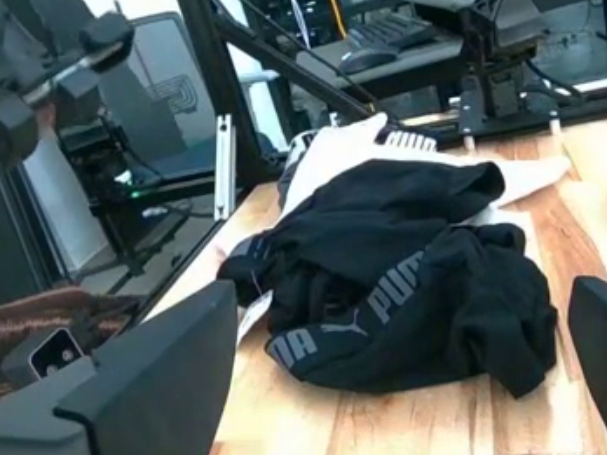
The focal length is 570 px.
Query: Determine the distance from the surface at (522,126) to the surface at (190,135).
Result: 2.361 m
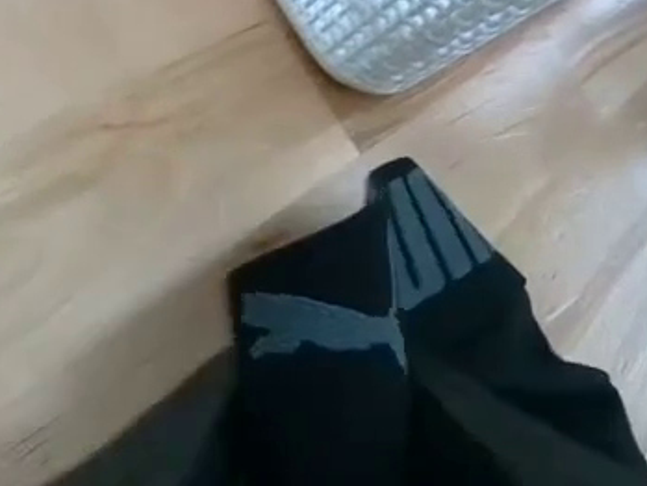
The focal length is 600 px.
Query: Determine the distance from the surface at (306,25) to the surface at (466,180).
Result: 0.070 m
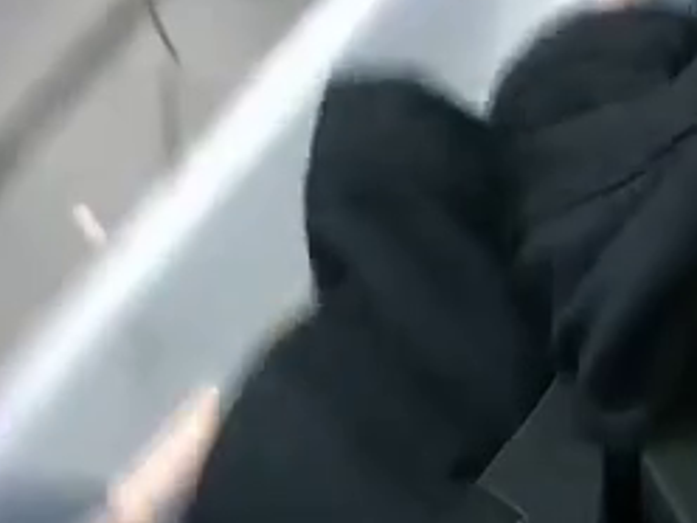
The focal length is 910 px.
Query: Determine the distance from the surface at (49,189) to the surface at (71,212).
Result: 0.079 m
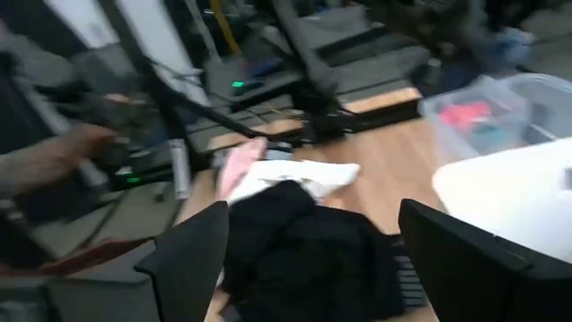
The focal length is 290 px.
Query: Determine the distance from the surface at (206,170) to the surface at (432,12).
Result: 0.622 m
